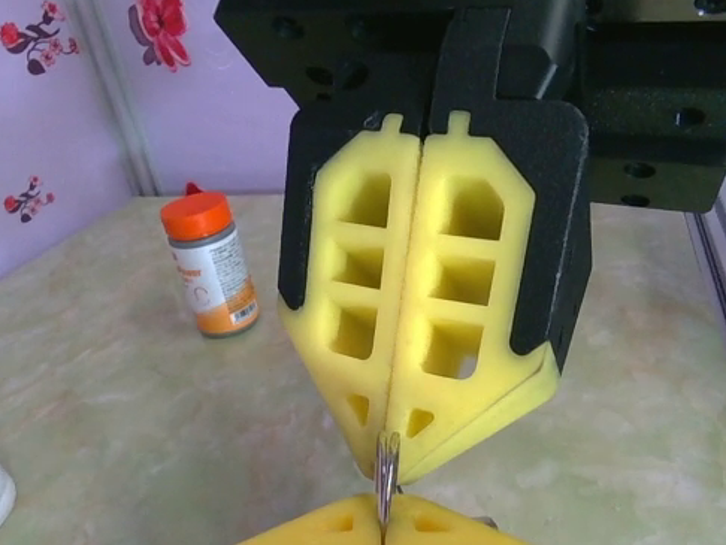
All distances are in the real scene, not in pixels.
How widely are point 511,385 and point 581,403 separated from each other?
291 mm

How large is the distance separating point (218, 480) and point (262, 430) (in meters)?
0.044

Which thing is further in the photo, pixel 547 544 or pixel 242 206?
pixel 242 206

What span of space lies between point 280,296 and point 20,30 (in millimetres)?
767

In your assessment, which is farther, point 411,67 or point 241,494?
point 241,494

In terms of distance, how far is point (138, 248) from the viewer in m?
0.683

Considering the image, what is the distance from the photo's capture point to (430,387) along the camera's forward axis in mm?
100

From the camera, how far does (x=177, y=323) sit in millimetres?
517

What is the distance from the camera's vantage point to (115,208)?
84.4 centimetres

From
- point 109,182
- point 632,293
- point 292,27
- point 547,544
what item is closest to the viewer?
point 292,27

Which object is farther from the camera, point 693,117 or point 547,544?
point 547,544

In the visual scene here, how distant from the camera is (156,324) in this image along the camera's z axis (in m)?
0.520

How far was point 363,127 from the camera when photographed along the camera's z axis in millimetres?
105

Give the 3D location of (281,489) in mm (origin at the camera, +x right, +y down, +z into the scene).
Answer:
(-47, 125, 333)

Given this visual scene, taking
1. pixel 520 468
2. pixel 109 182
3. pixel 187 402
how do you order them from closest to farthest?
pixel 520 468 < pixel 187 402 < pixel 109 182

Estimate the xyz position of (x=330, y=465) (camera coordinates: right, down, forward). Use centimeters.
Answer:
(-1.9, 11.5, 34.4)

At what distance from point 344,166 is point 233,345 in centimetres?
38.8

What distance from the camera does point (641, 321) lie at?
42.0 centimetres

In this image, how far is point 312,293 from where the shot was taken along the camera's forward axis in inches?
4.31

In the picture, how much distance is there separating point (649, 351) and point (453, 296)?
339 millimetres

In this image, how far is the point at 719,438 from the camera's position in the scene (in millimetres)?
316

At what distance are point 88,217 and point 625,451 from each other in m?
0.732

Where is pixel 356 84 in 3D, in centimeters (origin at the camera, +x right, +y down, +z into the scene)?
(-0.1, -3.5, 11.3)
